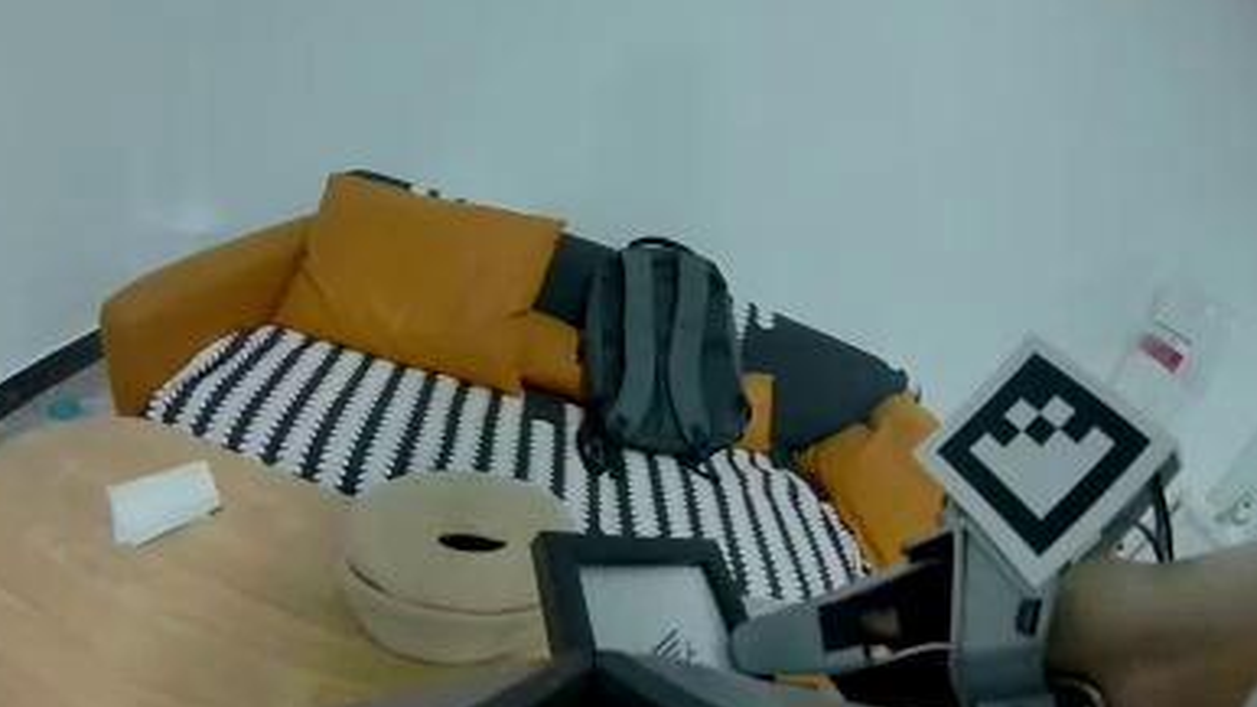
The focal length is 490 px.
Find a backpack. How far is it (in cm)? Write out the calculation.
Location: (656, 340)
Opposite edges: (584, 360), (737, 344)
Apparent size = sqrt((737 - 584)^2 + (360 - 344)^2) = 154 px
Physical size: about 33.6 cm
Distance = focal length * physical size / apparent size = 490 * 33.6 / 154 = 106.9 cm
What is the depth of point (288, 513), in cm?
50.2
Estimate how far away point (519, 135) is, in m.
1.026
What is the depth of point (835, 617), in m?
0.172
